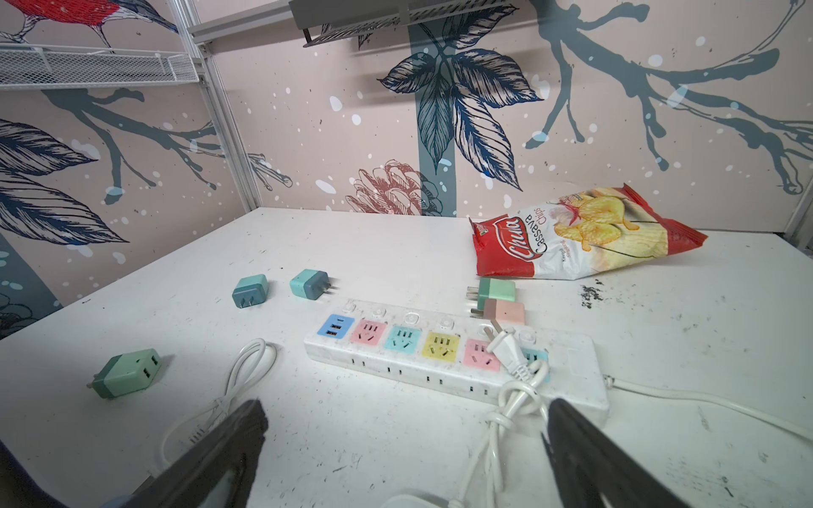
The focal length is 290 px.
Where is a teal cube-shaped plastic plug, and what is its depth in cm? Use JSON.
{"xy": [128, 373], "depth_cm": 31.8}
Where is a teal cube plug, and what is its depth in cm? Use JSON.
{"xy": [250, 293], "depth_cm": 43.2}
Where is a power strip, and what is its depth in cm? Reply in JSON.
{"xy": [421, 348], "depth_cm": 29.5}
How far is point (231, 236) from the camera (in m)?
0.68
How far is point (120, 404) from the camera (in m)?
0.32
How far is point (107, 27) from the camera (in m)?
0.58
